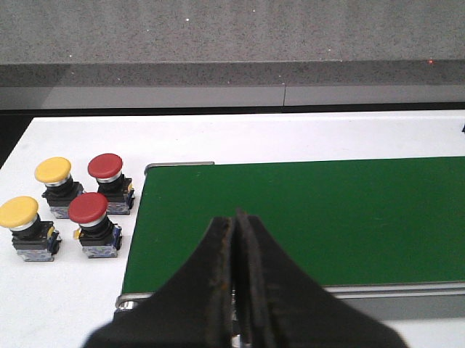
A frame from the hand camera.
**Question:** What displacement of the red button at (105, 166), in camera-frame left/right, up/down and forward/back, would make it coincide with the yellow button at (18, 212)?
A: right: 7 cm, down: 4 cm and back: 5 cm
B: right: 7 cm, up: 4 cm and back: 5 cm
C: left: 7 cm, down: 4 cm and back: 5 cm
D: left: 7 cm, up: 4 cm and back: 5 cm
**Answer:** C

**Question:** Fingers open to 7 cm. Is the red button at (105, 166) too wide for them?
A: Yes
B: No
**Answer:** B

